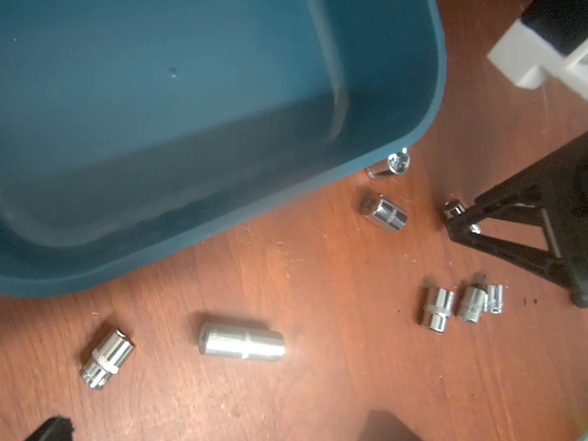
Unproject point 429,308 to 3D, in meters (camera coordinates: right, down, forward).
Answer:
(0.095, 0.061, 0.265)

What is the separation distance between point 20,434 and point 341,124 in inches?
9.53

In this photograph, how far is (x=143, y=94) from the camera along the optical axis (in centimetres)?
16.8

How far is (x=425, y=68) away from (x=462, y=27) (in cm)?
15.1

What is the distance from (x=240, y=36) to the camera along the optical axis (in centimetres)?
20.1

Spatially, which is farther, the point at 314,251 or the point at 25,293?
the point at 314,251

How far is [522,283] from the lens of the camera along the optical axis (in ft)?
1.110

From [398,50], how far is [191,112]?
0.121 meters

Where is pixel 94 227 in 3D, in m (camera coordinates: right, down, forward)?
(-0.100, 0.003, 0.149)

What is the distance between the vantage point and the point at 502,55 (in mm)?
221

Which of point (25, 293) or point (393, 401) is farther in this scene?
point (393, 401)

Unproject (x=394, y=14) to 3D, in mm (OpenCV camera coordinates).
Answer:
(53, -106, 202)

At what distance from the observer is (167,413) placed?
169 mm

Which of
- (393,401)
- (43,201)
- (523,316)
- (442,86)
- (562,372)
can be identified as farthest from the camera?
(562,372)

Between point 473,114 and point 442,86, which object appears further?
point 473,114

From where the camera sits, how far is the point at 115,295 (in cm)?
15.8

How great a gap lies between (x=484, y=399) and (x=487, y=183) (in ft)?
0.550

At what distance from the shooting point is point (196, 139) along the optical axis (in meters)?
0.182

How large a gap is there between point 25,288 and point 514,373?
376mm

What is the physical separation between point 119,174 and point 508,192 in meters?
0.248

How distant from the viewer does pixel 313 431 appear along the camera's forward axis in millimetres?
218

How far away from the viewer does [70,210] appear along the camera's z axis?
144 millimetres

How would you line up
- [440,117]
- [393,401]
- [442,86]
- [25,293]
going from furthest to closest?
[440,117] > [393,401] > [442,86] > [25,293]
